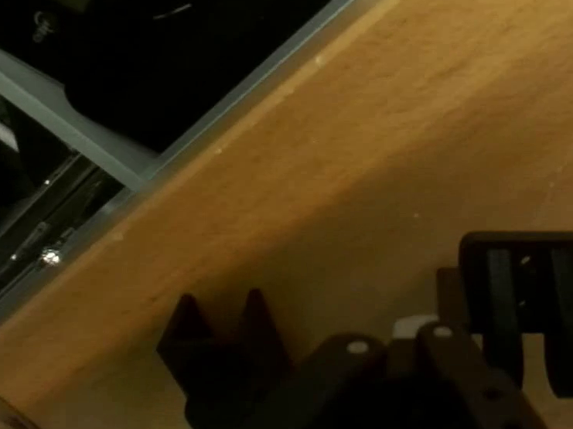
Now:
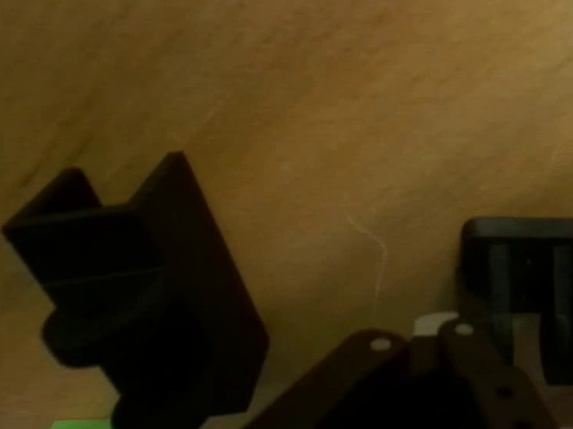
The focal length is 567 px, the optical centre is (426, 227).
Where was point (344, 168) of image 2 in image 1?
[361, 301]
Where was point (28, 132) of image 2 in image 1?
[162, 273]
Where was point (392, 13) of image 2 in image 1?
[399, 228]
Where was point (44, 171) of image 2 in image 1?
[168, 293]
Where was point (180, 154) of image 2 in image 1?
[258, 290]
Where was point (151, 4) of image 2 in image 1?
[253, 216]
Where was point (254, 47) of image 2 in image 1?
[312, 239]
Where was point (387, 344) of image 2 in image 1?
on the gripper
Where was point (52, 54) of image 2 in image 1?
[186, 236]
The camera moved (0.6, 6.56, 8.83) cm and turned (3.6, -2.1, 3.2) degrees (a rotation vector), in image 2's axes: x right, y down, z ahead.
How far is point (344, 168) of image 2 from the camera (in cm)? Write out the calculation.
Match in image 1: (361, 301)
Lens distortion: small
With the camera's turn undone = (361, 301) rotated by (-3.6, 2.1, -3.2) degrees = (387, 340)
Disparity in y = 340 - 168 = 172 px
Pixels from centre = 340 - 227 = 113 px
Depth = (focal length * move down - pixels from centre * move ahead) / disparity = (567 * 6.56 - 113 * 8.83) / 172 = (3719.52 - 997.79) / 172 = 2721.73 / 172 = 15.8 cm
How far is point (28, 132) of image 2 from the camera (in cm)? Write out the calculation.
Match in image 1: (162, 273)
Lens distortion: small
With the camera's turn undone = (162, 273) rotated by (-3.6, 2.1, -3.2) degrees = (189, 322)
Disparity in y = 322 - 132 = 190 px
Pixels from centre = 322 - 227 = 95 px
Depth = (focal length * move down - pixels from centre * move ahead) / disparity = (567 * 6.56 - 95 * 8.83) / 190 = (3719.52 - 838.85) / 190 = 2880.67 / 190 = 15.2 cm
